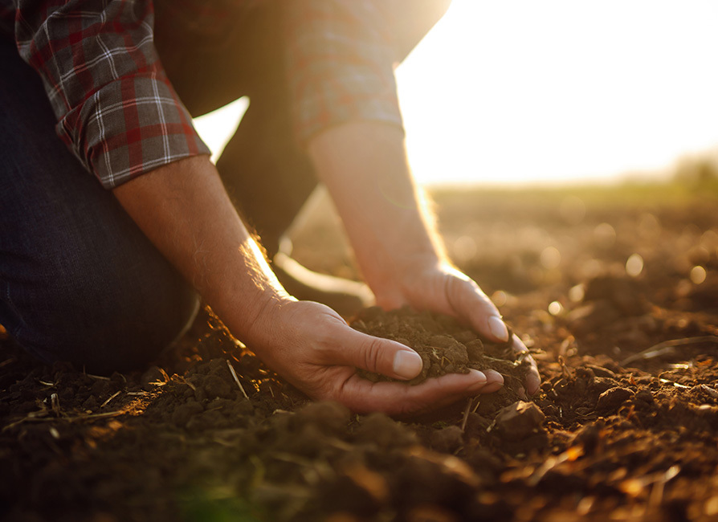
depth of the shirt cuff located at 131,129
In m, please.
Answer:
0.42 m
is the surface at 116,299 closer than 0.2 m to the camera
Answer:
no
How far is the shirt cuff located at 131,129 away from the surface at 183,389? In m, please.
Answer:
0.21 m
Range to the surface at 183,389? In m, please.
Answer:
0.39 m
